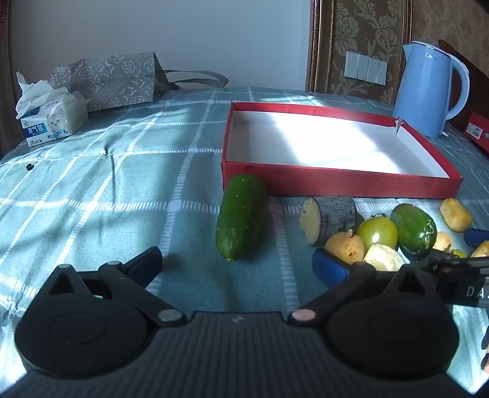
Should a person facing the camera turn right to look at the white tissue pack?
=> yes
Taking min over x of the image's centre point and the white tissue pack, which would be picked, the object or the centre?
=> the object
